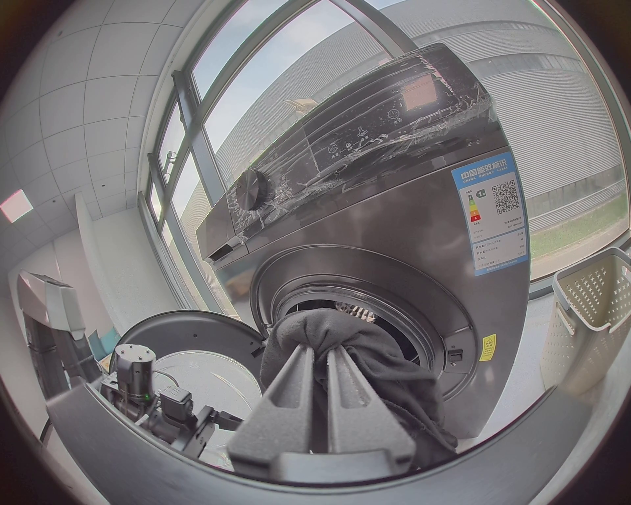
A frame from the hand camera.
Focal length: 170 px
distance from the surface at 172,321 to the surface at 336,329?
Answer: 0.377 m
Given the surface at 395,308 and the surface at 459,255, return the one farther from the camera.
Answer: the surface at 395,308
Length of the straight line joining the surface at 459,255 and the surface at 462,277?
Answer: 0.027 m
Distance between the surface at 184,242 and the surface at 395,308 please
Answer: 2.836 m
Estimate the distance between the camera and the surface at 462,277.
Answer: 0.146 m
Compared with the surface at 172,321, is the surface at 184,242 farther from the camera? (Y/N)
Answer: Y
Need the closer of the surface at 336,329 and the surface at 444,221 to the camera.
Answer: the surface at 336,329
